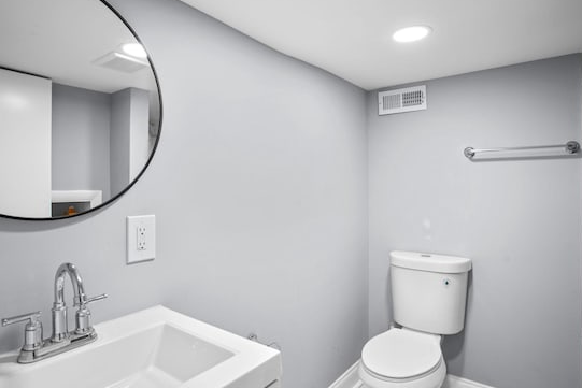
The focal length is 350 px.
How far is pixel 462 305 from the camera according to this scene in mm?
2075

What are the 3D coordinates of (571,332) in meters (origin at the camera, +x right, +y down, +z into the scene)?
(1.53, 0.76, 1.89)

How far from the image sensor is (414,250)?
235 cm

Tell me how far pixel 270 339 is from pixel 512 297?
1454 mm

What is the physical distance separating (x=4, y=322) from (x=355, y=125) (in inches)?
82.7

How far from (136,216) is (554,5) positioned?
177 centimetres

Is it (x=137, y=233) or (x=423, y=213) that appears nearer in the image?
(x=137, y=233)

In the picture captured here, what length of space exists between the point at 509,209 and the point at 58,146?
2.22 metres

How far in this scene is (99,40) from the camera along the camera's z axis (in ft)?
3.58

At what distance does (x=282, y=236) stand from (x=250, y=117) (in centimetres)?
62

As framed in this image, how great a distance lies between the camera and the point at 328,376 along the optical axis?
2.10 metres

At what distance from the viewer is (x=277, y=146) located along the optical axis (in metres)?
1.77

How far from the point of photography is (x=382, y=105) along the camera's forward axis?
8.20ft

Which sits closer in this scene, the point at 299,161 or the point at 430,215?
the point at 299,161

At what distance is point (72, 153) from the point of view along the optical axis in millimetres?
1048

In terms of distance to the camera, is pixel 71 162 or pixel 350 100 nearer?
pixel 71 162

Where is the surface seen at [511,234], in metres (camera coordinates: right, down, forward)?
(1.29, 0.24, 2.05)

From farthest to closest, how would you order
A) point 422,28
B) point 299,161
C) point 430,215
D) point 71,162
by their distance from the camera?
point 430,215 > point 299,161 > point 422,28 > point 71,162

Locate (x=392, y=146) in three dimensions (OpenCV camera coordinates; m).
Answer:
(0.71, -0.33, 2.46)

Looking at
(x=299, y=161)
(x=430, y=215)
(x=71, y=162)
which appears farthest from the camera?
(x=430, y=215)

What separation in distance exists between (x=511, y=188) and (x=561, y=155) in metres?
0.29

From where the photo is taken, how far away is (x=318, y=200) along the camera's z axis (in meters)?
2.07

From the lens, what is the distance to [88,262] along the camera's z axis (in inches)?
41.9
